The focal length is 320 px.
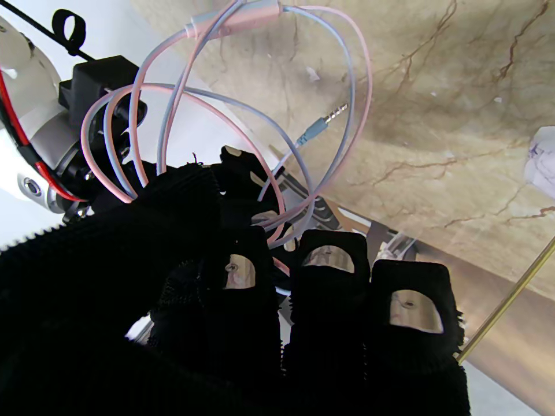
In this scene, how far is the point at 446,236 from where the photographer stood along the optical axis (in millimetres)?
518

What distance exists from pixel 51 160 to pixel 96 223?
0.497 feet

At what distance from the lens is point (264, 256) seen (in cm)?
9.7

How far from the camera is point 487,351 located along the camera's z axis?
485 mm

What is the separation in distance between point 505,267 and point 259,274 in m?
0.49

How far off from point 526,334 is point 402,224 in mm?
240

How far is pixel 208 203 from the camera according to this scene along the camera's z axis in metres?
0.09

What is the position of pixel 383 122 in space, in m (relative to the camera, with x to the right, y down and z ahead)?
(0.117, -0.094, 0.365)

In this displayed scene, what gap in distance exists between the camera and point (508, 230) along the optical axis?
0.37 meters

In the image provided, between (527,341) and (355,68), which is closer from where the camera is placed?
(355,68)

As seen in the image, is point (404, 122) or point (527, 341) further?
point (527, 341)

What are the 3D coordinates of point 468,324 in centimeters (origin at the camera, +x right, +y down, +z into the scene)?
(30.2, 18.5, 51.7)

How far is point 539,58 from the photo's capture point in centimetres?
19.5

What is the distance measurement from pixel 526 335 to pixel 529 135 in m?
0.36

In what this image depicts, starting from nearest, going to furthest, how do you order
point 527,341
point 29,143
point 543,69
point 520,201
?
point 29,143
point 543,69
point 520,201
point 527,341

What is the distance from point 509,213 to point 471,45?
0.20 metres

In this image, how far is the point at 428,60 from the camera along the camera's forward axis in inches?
9.87

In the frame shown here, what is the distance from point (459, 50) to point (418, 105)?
0.254ft

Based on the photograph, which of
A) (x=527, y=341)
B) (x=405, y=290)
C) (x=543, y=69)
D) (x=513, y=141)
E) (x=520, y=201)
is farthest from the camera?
(x=527, y=341)

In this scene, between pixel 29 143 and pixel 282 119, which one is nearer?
pixel 29 143

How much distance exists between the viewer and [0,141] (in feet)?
0.56

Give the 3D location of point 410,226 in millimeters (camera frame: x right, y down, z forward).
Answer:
(239, 35, 594)

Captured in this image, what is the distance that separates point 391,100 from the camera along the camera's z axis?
1.055 feet
